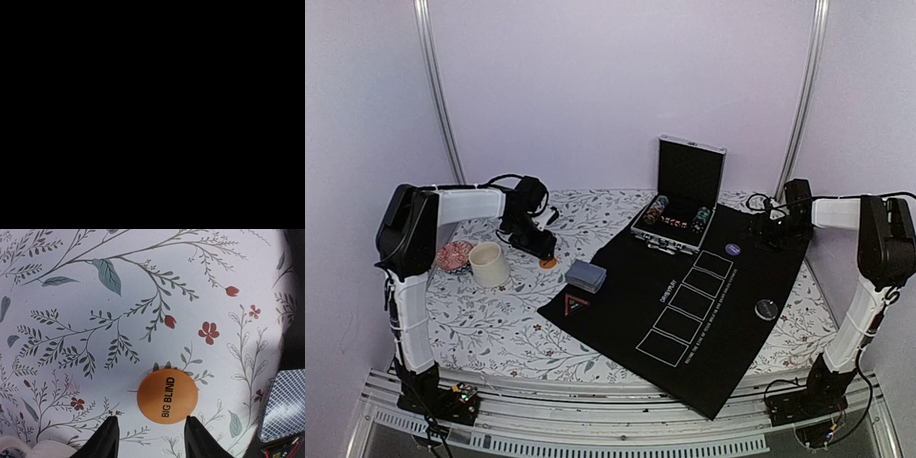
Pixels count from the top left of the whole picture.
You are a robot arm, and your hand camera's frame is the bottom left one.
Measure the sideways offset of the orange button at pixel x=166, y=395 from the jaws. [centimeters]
right by 1.2 cm
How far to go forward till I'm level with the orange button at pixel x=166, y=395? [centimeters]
roughly 2.7 cm
